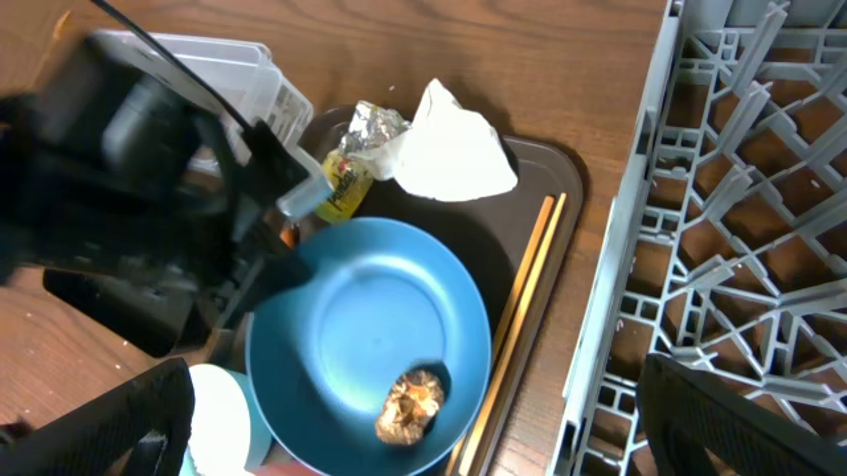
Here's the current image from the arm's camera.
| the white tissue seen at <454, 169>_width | 4 inches |
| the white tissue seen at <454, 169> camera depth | 15 inches |
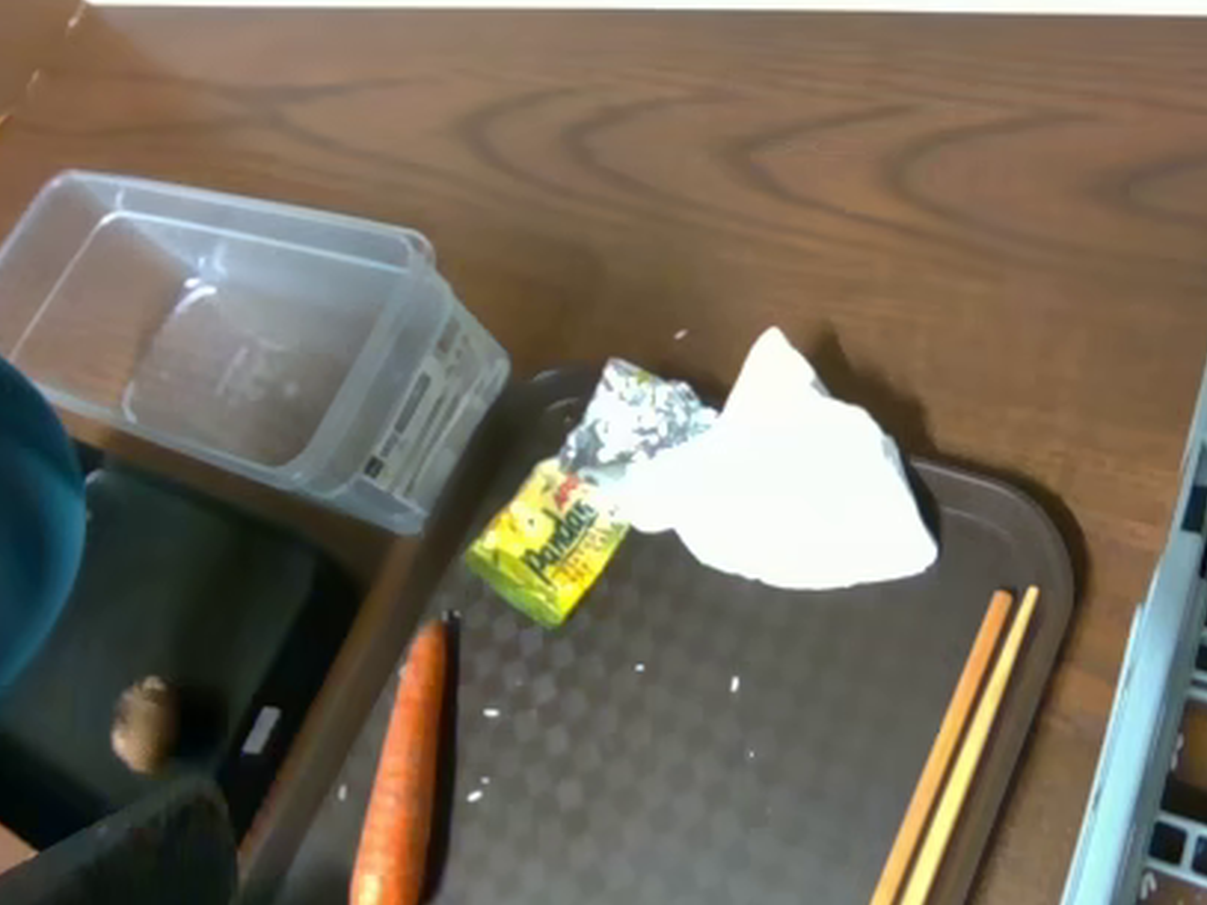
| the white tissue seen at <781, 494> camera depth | 16 inches |
